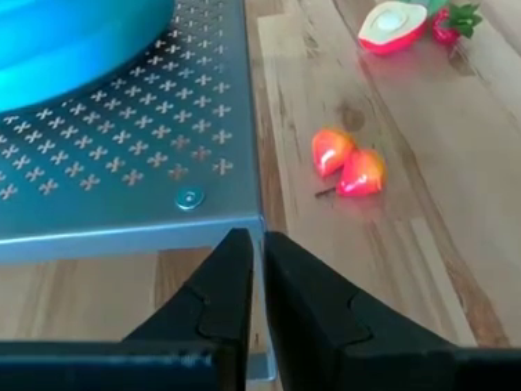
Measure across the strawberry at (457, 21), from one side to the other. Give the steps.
Real span ≈ 3.1 cm
Opposite edges: (457, 6), (457, 40)
Span in the image = 40 - 6 = 34 px
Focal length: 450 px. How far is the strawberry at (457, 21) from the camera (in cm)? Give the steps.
Distance from the camera = focal length · real span / span in the image = 450 · 3.1 / 34 = 41.0 cm
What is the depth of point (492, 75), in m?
0.379
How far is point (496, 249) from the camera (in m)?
0.264
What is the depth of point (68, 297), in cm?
29.1
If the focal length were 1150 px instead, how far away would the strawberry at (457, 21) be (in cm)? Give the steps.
Distance from the camera = focal length · real span / span in the image = 1150 · 3.1 / 34 = 104.9 cm
